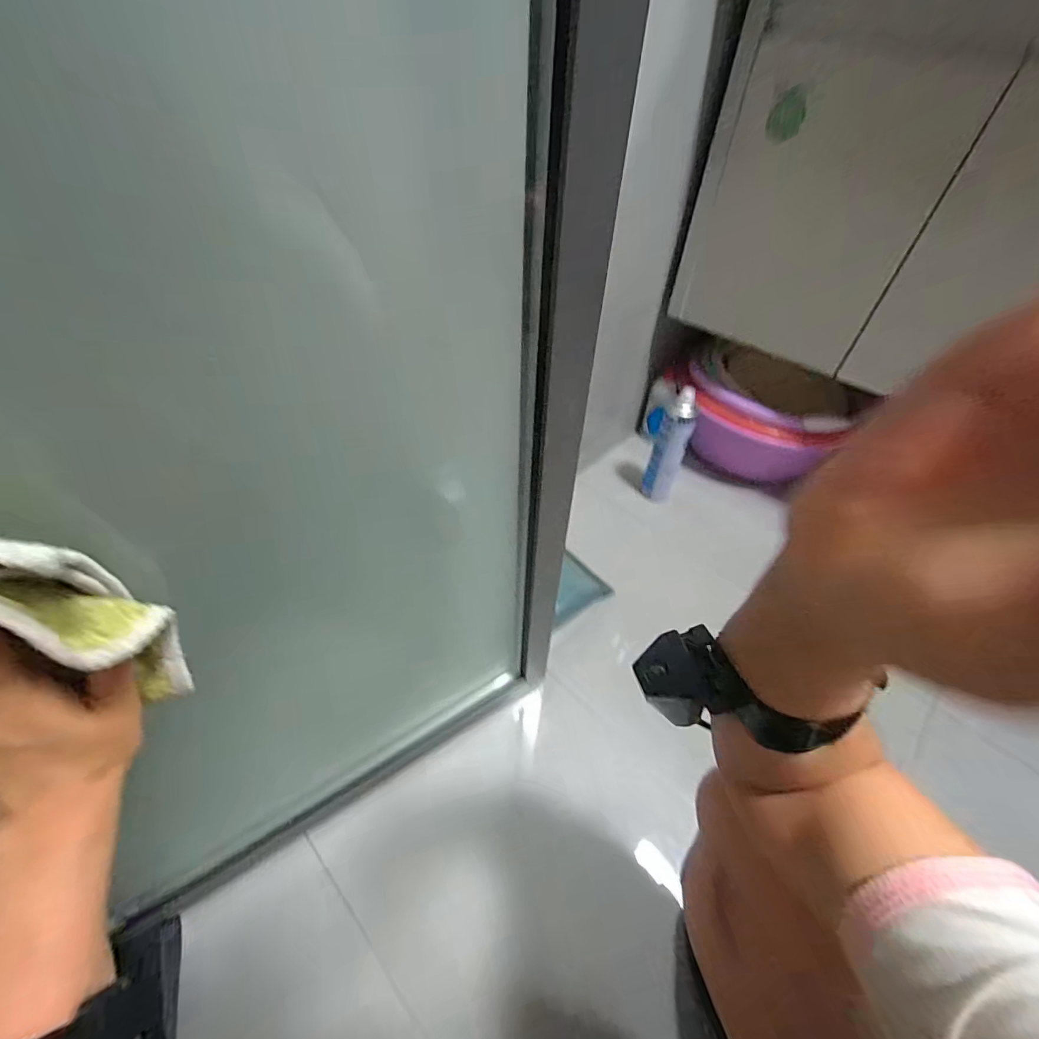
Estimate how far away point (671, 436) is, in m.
0.910
